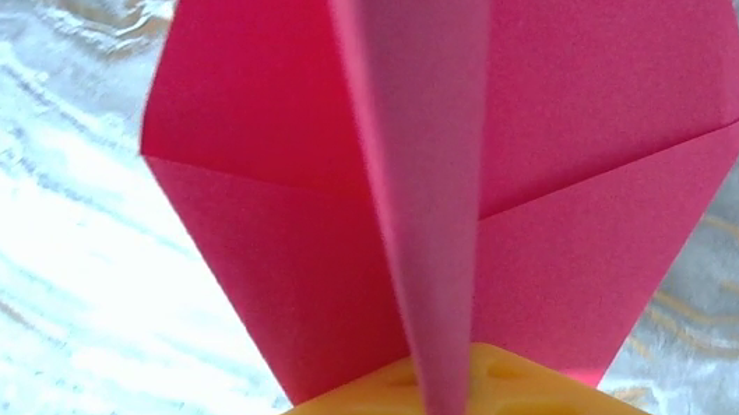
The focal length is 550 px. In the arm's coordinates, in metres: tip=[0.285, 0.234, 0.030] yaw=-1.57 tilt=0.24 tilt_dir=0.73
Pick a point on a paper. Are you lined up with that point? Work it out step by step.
Paper: at (532, 166)
Spot straight below the gripper: (469, 315)
Gap right in the image ≈ 0.012 m
Gap up in the image ≈ 0.037 m
Image right, in the arm's axes = (cos(yaw), sin(yaw)) = (cos(-1.57), sin(-1.57)) = (0.001, -1.000)
Image up, in the arm's axes = (-sin(yaw), cos(yaw)) = (1.000, 0.001)
Move = gap right * image right + gap up * image up = 0.012 * (0.001, -1.000) + 0.037 * (1.000, 0.001) = (0.037, -0.012) m
New position = tip + move = (0.285, 0.234) + (0.037, -0.012) = (0.322, 0.222) m
Distance to move = sqrt(0.037^2 + (-0.012)^2) = 0.039 m
Lined up (within 0.02 m)? 0.039 >= 0.02, so no
